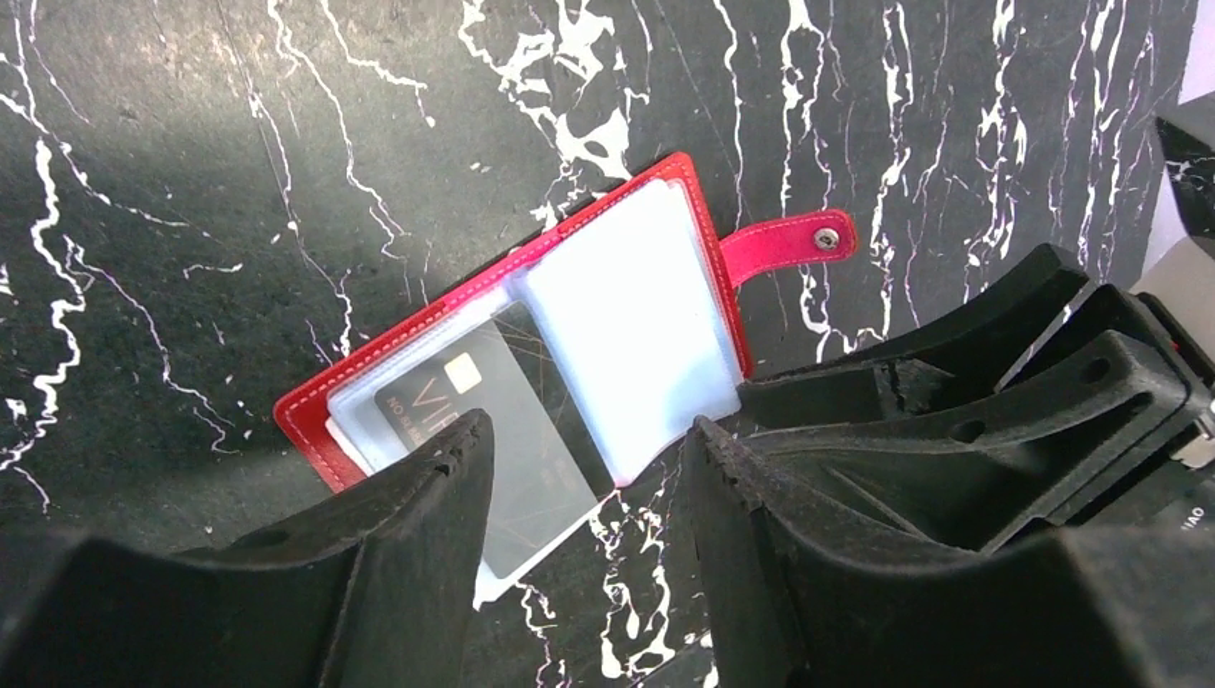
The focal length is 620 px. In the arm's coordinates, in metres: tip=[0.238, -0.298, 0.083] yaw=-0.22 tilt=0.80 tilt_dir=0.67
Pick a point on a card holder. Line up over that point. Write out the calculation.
Card holder: pixel (613, 290)
Spot straight below the gripper: (486, 361)
Offset right in the picture ≈ 0.046 m
Offset up in the picture ≈ 0.019 m
Picture right, in the arm's axes = (cos(yaw), sin(yaw)) = (cos(-0.22), sin(-0.22)) = (0.976, -0.218)
Picture up, in the arm's axes = (-sin(yaw), cos(yaw)) = (0.218, 0.976)
Move = offset right × picture right + offset up × picture up = 0.046 × (0.976, -0.218) + 0.019 × (0.218, 0.976) = (0.049, 0.009) m
Target = tip + move = (0.238, -0.298) + (0.049, 0.009) = (0.287, -0.289) m
Length of the move = √(0.049² + 0.009²) = 0.050 m
Already lined up (within 0.02 m)? 0.050 ≥ 0.02, so no
